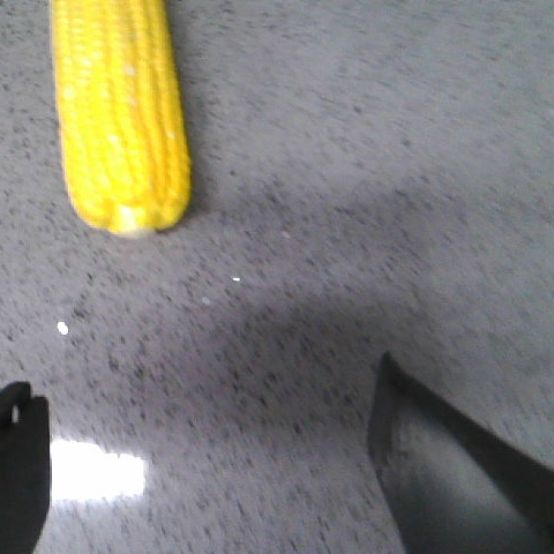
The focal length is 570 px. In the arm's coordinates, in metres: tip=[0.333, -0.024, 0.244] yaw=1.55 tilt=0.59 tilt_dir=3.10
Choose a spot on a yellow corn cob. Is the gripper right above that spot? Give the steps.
Yellow corn cob: at (124, 143)
Where the gripper would land: (205, 407)
Gap right in the image ~ -0.029 m
Gap up in the image ~ 0.097 m
Image right, in the arm's axes = (cos(yaw), sin(yaw)) = (cos(1.55), sin(1.55)) = (0.021, 1.000)
Image up, in the arm's axes = (-sin(yaw), cos(yaw)) = (-1.000, 0.021)
Move = gap right * image right + gap up * image up = -0.029 * (0.021, 1.000) + 0.097 * (-1.000, 0.021) = (-0.098, -0.027) m
New position = tip + move = (0.333, -0.024) + (-0.098, -0.027) = (0.235, -0.051) m
Distance to move = sqrt((-0.098)**2 + (-0.027)**2) = 0.102 m
Lined up (within 0.02 m)? 0.102 >= 0.02, so no
